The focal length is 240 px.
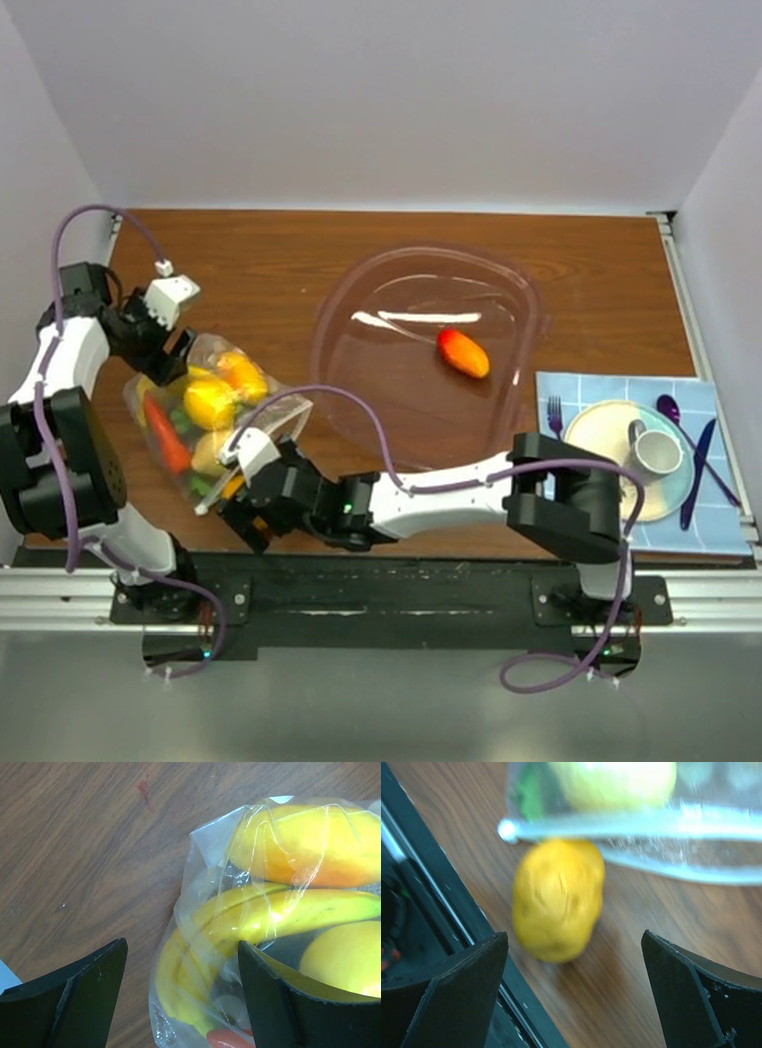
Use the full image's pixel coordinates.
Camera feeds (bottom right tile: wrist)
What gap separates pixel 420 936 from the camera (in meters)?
0.20

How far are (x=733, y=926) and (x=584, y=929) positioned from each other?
13.1 centimetres

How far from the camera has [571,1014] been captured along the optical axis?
197 mm

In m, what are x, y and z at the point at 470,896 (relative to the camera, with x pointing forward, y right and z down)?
(0.211, -0.096, -0.011)

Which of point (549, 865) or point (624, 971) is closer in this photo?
point (549, 865)

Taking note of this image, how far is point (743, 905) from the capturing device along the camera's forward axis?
0.631 ft

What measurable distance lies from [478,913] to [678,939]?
175 millimetres

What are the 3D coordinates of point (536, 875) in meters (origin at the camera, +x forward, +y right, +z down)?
(0.144, -0.025, -0.020)

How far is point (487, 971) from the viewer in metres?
0.12

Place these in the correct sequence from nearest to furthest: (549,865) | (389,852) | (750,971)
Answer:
1. (549,865)
2. (750,971)
3. (389,852)

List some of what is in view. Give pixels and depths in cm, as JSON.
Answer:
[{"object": "yellow lumpy fruit", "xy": [556, 899], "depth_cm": 14.1}]

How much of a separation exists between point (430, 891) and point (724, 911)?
0.26 m

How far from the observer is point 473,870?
0.687 feet

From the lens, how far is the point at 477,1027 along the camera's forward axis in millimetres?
104

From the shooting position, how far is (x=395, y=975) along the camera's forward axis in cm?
19.8

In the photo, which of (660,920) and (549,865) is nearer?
(549,865)

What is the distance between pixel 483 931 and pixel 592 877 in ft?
0.38

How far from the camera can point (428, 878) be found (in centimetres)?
21.4
